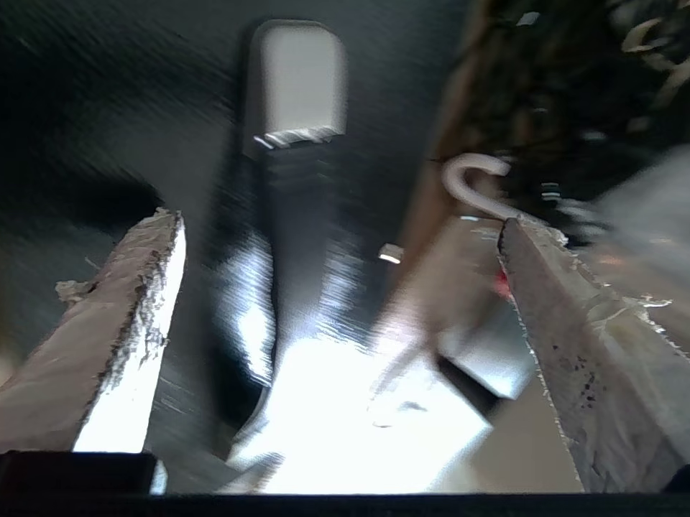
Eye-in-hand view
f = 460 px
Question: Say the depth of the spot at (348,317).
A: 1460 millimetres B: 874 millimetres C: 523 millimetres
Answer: C: 523 millimetres

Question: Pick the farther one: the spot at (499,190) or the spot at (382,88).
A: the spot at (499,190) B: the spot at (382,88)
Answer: A: the spot at (499,190)

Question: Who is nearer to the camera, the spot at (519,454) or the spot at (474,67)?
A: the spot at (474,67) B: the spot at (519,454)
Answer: A: the spot at (474,67)

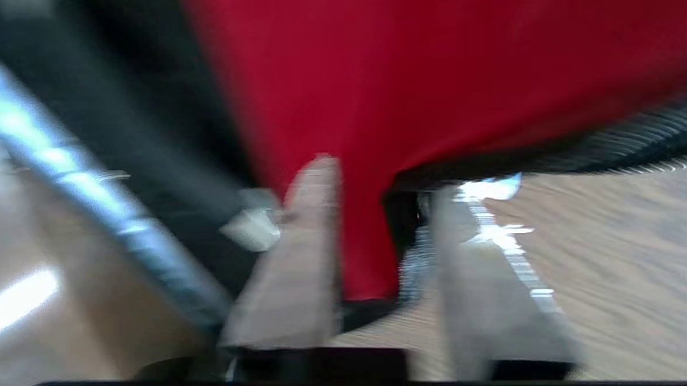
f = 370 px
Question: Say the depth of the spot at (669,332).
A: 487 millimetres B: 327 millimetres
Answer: B: 327 millimetres

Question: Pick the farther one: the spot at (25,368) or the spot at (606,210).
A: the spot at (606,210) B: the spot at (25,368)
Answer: B: the spot at (25,368)

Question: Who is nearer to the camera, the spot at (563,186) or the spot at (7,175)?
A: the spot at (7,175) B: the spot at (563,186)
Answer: B: the spot at (563,186)

